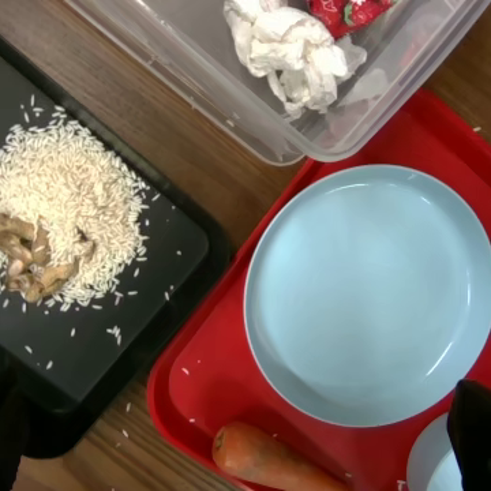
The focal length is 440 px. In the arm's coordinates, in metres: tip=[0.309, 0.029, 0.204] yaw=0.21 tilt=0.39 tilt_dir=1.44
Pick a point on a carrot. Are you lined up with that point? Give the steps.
Carrot: pixel (251, 456)
Going straight down, the gripper lands at: (195, 266)
Error right in the picture ≈ 0.036 m
Error up in the picture ≈ -0.123 m
Picture right, in the arm's axes = (cos(yaw), sin(yaw)) = (cos(0.21), sin(0.21)) = (0.978, 0.208)
Picture up, in the arm's axes = (-sin(yaw), cos(yaw)) = (-0.208, 0.978)
Move = error right × picture right + error up × picture up = 0.036 × (0.978, 0.208) + (-0.123) × (-0.208, 0.978) = (0.061, -0.113) m
Goal = tip + move = (0.309, 0.029) + (0.061, -0.113) = (0.370, -0.084) m
Length of the move = √(0.061² + (-0.113)²) = 0.128 m
Lined up (within 0.02 m)? 0.128 ≥ 0.02, so no
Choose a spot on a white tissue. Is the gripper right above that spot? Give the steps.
White tissue: pixel (287, 48)
Going straight down, the gripper lands at: (195, 266)
Error right in the picture ≈ 0.053 m
Error up in the picture ≈ 0.136 m
Picture right, in the arm's axes = (cos(yaw), sin(yaw)) = (cos(0.21), sin(0.21)) = (0.978, 0.208)
Picture up, in the arm's axes = (-sin(yaw), cos(yaw)) = (-0.208, 0.978)
Move = error right × picture right + error up × picture up = 0.053 × (0.978, 0.208) + 0.136 × (-0.208, 0.978) = (0.024, 0.144) m
Goal = tip + move = (0.309, 0.029) + (0.024, 0.144) = (0.333, 0.173) m
Length of the move = √(0.024² + 0.144²) = 0.146 m
Lined up (within 0.02 m)? 0.146 ≥ 0.02, so no
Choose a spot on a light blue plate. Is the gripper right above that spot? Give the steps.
Light blue plate: pixel (371, 280)
Going straight down, the gripper lands at: (195, 266)
Error right in the picture ≈ 0.129 m
Error up in the picture ≈ -0.011 m
Picture right, in the arm's axes = (cos(yaw), sin(yaw)) = (cos(0.21), sin(0.21)) = (0.978, 0.208)
Picture up, in the arm's axes = (-sin(yaw), cos(yaw)) = (-0.208, 0.978)
Move = error right × picture right + error up × picture up = 0.129 × (0.978, 0.208) + (-0.011) × (-0.208, 0.978) = (0.128, 0.016) m
Goal = tip + move = (0.309, 0.029) + (0.128, 0.016) = (0.437, 0.045) m
Length of the move = √(0.128² + 0.016²) = 0.129 m
Lined up (within 0.02 m)? 0.129 ≥ 0.02, so no
